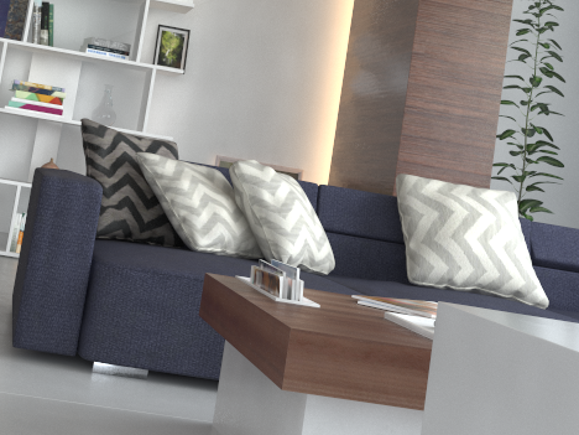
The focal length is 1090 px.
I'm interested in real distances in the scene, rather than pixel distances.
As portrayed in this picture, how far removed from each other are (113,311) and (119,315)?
0.02 m

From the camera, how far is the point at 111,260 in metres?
3.01

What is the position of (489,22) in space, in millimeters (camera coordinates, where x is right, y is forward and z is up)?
(938, 5209, 912)

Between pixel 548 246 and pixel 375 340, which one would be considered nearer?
pixel 375 340

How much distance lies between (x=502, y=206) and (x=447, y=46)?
1314mm

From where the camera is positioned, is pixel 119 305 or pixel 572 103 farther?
pixel 572 103

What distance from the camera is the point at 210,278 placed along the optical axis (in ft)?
8.39

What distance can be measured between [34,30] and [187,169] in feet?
7.58

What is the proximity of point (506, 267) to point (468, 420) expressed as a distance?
3.30 metres

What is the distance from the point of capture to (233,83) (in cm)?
610

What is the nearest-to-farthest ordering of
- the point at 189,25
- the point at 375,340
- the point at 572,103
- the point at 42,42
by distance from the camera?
1. the point at 375,340
2. the point at 42,42
3. the point at 189,25
4. the point at 572,103

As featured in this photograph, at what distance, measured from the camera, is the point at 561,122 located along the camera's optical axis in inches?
255

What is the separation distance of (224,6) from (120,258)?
328 centimetres

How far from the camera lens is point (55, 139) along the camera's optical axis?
230 inches

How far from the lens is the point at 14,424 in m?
2.29

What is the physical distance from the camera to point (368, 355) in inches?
74.6

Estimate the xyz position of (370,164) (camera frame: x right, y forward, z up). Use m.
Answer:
(0.40, 5.49, 0.26)

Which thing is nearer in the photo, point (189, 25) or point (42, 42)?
point (42, 42)

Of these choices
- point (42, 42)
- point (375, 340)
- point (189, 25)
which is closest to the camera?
point (375, 340)

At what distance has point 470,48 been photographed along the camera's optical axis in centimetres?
519

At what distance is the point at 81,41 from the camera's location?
231 inches

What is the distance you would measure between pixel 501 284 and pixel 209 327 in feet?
4.16

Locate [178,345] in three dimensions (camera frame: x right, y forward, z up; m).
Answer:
(-0.30, 3.01, -0.34)
